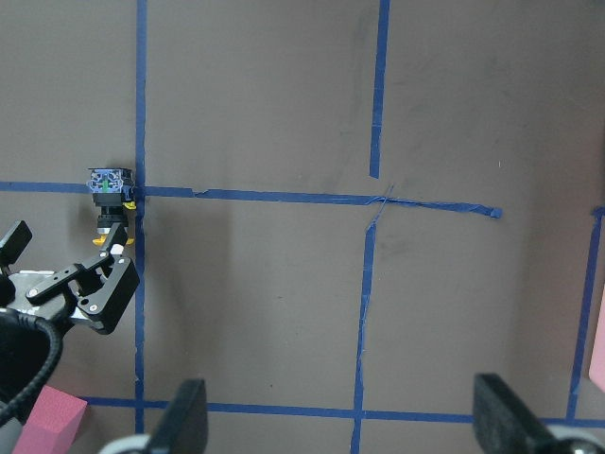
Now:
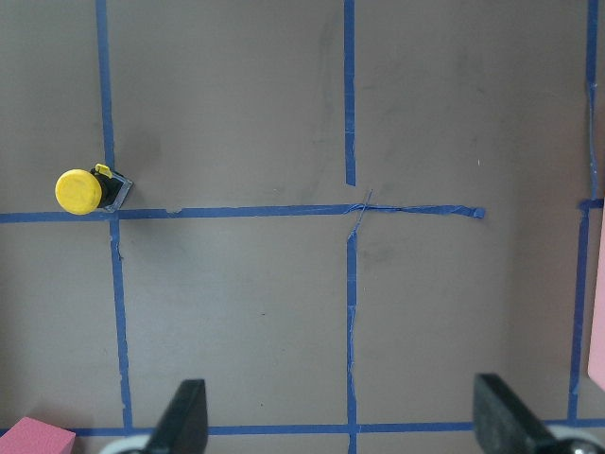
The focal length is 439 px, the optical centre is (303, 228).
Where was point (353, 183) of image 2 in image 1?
[376, 176]
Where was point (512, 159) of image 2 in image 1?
[532, 163]
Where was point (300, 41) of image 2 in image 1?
[334, 33]
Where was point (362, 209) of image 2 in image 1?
[383, 201]
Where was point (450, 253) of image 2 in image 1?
[465, 250]
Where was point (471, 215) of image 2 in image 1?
[488, 214]
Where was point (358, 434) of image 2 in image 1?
[363, 420]
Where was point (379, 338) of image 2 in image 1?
[390, 328]
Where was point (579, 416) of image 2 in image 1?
[577, 416]
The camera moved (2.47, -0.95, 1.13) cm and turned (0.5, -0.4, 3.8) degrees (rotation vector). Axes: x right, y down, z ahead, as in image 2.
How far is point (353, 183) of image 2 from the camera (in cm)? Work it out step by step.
In image 1: (376, 176)
Lens distortion: small
With the camera's turn undone = (376, 176) rotated by (-0.5, 0.4, -3.8) degrees = (376, 175)
Parallax in x = 376 − 353 = 23 px
Pixels from centre = 376 − 303 = 73 px
Depth = (focal length × move right − pixels from centre × move ahead) ÷ parallax = (439 × 2.47 − 73 × 1.13) ÷ 23 = (1084.33 − 82.49) ÷ 23 = 1001.84 ÷ 23 = 43.6 cm
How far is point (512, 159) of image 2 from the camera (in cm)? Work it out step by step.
In image 1: (532, 163)
Lens distortion: small
With the camera's turn undone = (532, 163) rotated by (-0.5, 0.4, -3.8) degrees = (531, 152)
Parallax in x = 531 − 512 = 19 px
Pixels from centre = 531 − 303 = 228 px
Depth = (focal length × move right − pixels from centre × move ahead) ÷ parallax = (439 × 2.47 − 228 × 1.13) ÷ 19 = (1084.33 − 257.64) ÷ 19 = 826.69 ÷ 19 = 43.5 cm
